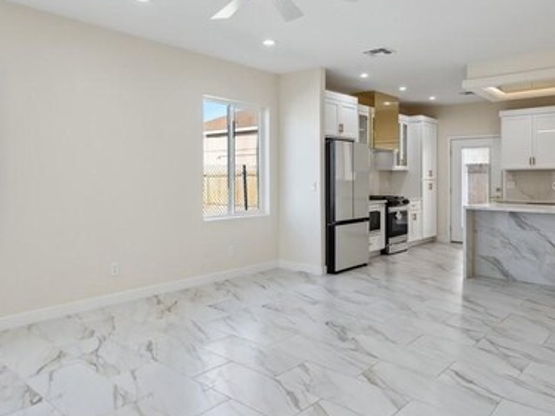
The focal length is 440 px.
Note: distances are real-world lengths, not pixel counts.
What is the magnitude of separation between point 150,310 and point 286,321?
132 cm

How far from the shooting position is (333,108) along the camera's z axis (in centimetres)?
613

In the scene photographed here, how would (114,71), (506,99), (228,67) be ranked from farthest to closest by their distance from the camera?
(506,99) → (228,67) → (114,71)

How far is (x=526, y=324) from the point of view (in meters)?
4.09

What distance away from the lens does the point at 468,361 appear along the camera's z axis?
10.7ft

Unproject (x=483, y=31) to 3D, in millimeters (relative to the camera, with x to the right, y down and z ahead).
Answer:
(2034, -1764, 4393)

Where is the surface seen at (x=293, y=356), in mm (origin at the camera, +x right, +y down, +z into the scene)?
(106, 1065, 3279)

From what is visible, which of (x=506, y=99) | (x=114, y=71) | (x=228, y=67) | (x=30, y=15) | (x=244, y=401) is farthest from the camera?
(x=506, y=99)

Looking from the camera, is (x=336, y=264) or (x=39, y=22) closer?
(x=39, y=22)

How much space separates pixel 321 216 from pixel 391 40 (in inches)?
92.3

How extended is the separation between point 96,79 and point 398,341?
3586 millimetres

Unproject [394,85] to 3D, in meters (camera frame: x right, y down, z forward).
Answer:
(1.81, -1.94, 6.88)

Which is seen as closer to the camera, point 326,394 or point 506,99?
point 326,394

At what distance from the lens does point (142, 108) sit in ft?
14.8

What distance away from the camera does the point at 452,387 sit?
287 cm

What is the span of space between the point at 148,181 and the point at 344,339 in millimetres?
2523

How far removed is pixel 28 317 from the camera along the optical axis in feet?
12.3

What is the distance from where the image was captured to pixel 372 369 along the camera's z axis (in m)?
3.09

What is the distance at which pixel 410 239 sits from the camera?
8.24 meters

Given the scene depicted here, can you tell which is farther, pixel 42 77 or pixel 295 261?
pixel 295 261

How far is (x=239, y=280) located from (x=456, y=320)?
8.19 ft

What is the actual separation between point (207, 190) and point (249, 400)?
10.6 feet

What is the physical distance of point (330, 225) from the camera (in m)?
5.98
